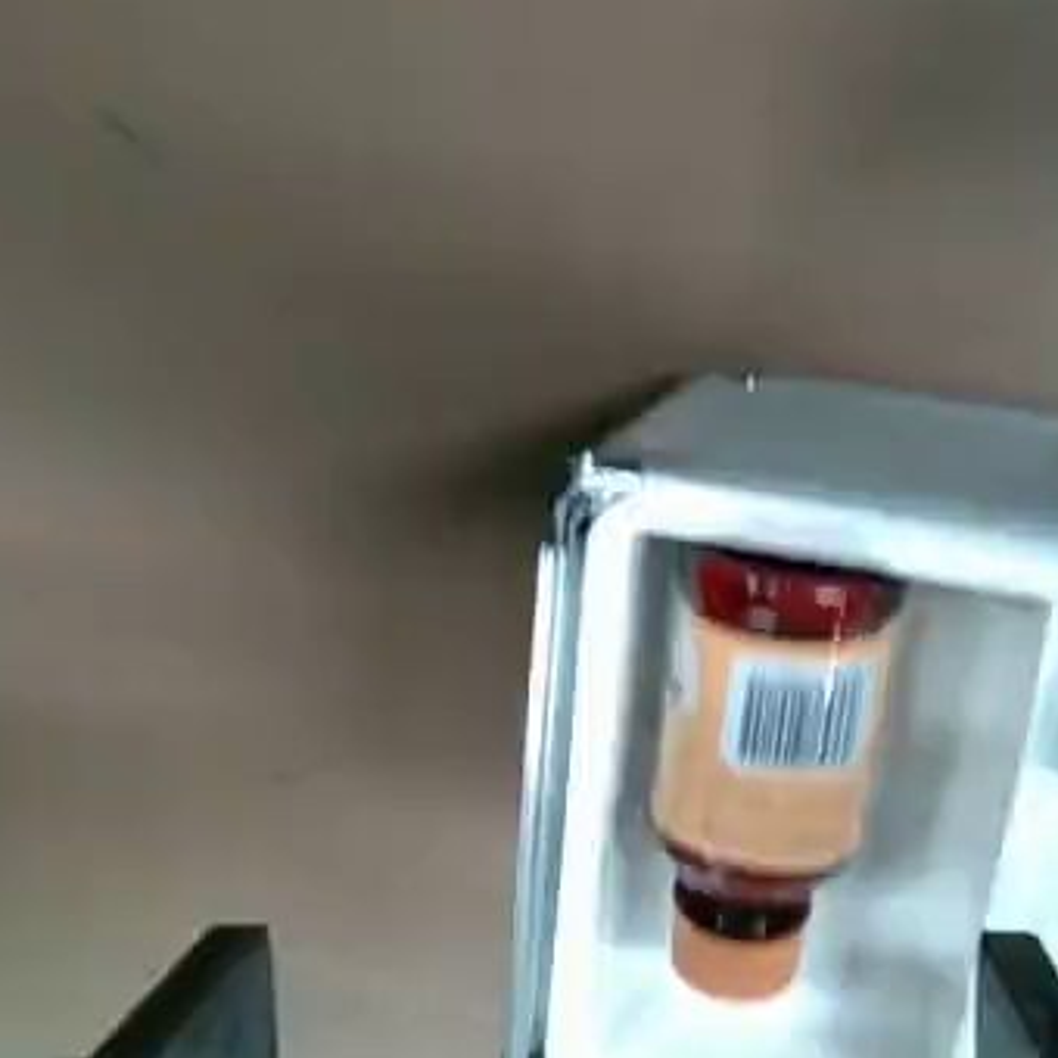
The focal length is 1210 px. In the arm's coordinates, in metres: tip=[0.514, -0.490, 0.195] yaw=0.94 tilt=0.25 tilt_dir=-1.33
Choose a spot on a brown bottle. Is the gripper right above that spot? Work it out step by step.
Brown bottle: pixel (754, 816)
Spot straight below the gripper: (724, 705)
Offset right in the image ≈ 0.006 m
Offset up in the image ≈ -0.023 m
Image right, in the arm's axes = (cos(yaw), sin(yaw)) = (cos(0.94), sin(0.94)) = (0.590, 0.808)
Image up, in the arm's axes = (-sin(yaw), cos(yaw)) = (-0.808, 0.590)
Move = offset right × image right + offset up × image up = 0.006 × (0.590, 0.808) + (-0.023) × (-0.808, 0.590) = (0.022, -0.009) m
New position = tip + move = (0.514, -0.490) + (0.022, -0.009) = (0.536, -0.499) m
Length of the move = √(0.022² + (-0.009)²) = 0.024 m
Lined up (within 0.02 m)? 0.024 ≥ 0.02, so no
